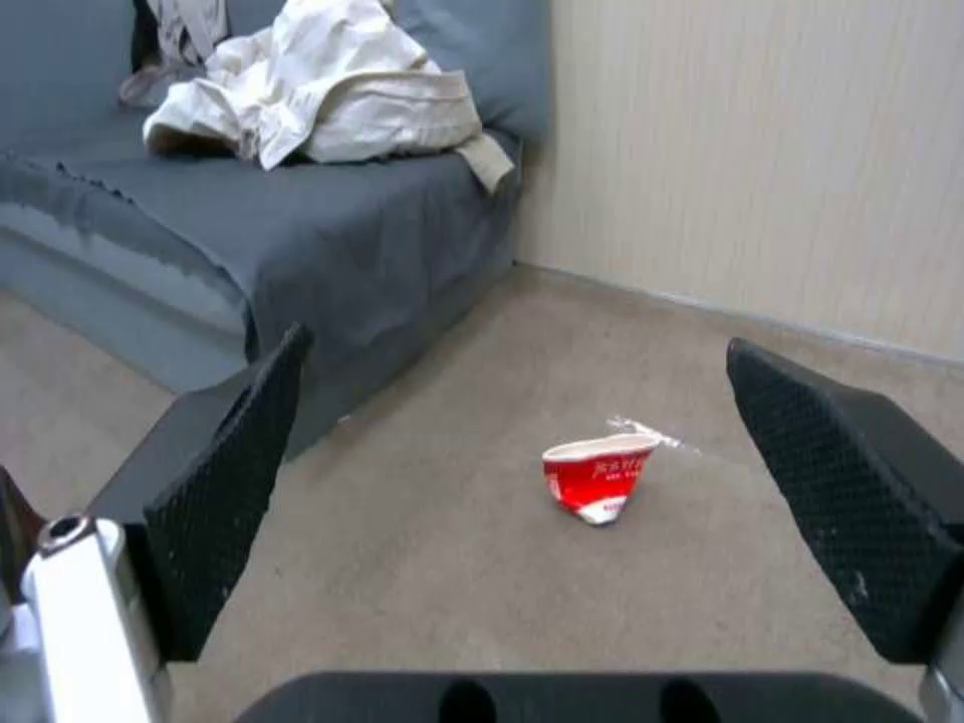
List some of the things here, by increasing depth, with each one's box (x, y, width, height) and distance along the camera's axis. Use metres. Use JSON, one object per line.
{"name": "red paper cup", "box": [542, 433, 118, 92], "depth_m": 0.651}
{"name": "gray sofa", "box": [0, 0, 548, 448], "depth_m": 0.682}
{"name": "gray garment", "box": [0, 112, 518, 257], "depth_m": 0.726}
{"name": "white jacket", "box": [144, 0, 369, 191], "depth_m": 0.845}
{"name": "blue-gray cushion", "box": [395, 0, 157, 141], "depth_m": 1.011}

